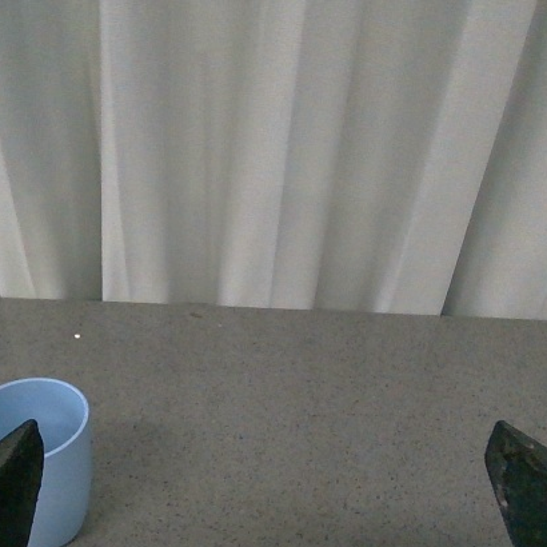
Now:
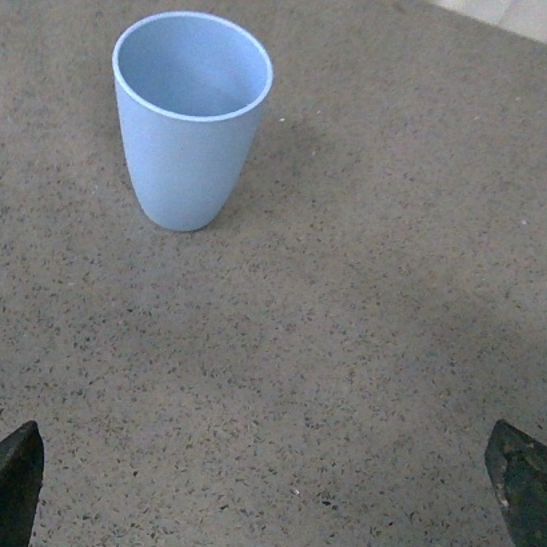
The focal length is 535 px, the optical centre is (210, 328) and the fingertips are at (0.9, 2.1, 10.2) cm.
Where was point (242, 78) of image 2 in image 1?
[70, 410]
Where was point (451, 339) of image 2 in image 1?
out of view
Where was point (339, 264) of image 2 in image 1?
[200, 530]
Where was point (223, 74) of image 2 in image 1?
[57, 413]
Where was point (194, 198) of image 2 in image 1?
[57, 517]
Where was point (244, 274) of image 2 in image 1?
out of view
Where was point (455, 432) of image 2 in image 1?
out of view
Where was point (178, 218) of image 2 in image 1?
[47, 538]
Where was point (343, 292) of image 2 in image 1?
out of view
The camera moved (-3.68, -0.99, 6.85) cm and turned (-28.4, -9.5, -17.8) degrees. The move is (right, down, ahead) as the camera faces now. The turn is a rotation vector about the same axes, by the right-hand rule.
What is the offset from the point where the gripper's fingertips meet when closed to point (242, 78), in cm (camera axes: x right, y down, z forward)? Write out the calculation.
Match in image 1: (70, 410)
Lens distortion: small
Without the rotation = (70, 410) rotated by (28.4, 9.5, 17.8) degrees = (180, 106)
Disparity in x = 180 - 242 = -62 px
Pixels from centre = 180 - 210 = -30 px
Depth = (focal length * move right - pixels from centre * move ahead) / disparity = (535 * (-3.68) - (-30) * 6.85) / (-62) = (-1968.8 - (-205.5)) / (-62) = -1763.3 / (-62) = 28.4 cm
Right of the camera = (x - centre x) * depth / focal length = (242 - 210) * 28.4 / 535 = 1.7 cm
Down from the camera = (y - centre y) * depth / focal length = (78 - 328) * 28.4 / 535 = -13.3 cm
Offset = (right, down, depth) - fingertips = (1.7, -13.3, 28.4) - (0.9, 2.1, 10.2) = (0.8, -15.4, 18.2) cm
Would closing now pinch that exact spot? no
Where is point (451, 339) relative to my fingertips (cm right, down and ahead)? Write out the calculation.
Match in image 1: out of view, so can't triangulate
Depth by eye ≈ 32.7 cm
Right of the camera ≈ 14.9 cm
Down from the camera ≈ 0.7 cm
Offset = (right, down, depth) - fingertips = (14.9, 0.7, 32.7) - (0.9, 2.1, 10.2) = (14.0, -1.4, 22.5) cm
Would closing now pinch that exact spot? no
